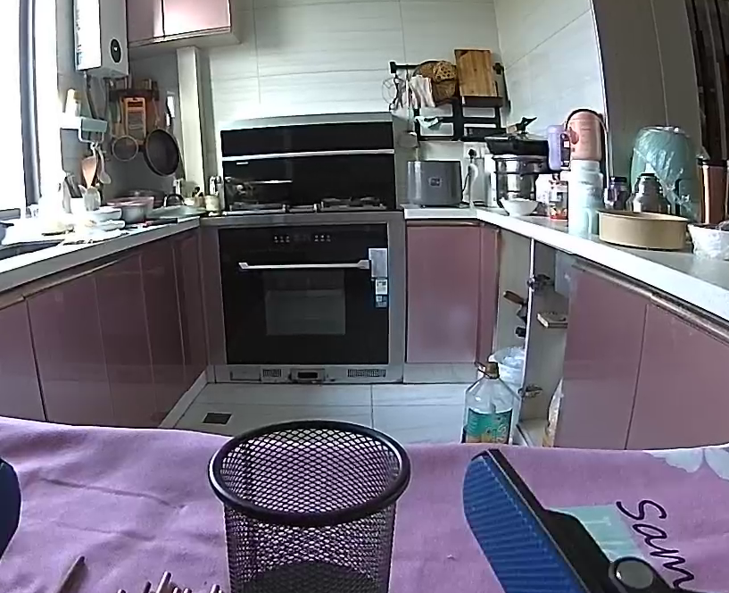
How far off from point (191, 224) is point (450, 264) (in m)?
1.10

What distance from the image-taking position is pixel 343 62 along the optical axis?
2.70 m

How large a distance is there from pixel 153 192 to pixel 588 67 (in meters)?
2.14

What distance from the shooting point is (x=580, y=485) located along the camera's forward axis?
36.5cm

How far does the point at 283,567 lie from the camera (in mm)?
201

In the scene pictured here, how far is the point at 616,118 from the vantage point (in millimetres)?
1605

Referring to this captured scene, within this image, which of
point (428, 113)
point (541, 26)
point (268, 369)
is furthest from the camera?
point (428, 113)

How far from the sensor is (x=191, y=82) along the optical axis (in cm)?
264.0

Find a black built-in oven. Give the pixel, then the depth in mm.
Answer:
(308, 290), 2393 mm

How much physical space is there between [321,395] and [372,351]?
305 millimetres

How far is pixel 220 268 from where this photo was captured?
92.46 inches

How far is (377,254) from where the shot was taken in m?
2.35

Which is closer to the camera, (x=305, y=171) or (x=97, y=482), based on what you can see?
(x=97, y=482)

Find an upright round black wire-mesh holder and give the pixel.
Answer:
(310,540)

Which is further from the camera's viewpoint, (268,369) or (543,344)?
(268,369)

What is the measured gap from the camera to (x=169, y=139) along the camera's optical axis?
2694 millimetres

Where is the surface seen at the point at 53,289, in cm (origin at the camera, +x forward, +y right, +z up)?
(111.3, -70.6, 1.8)

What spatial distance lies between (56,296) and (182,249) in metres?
1.09

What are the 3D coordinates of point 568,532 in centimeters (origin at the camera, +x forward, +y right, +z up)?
(8.6, 3.8, -4.0)
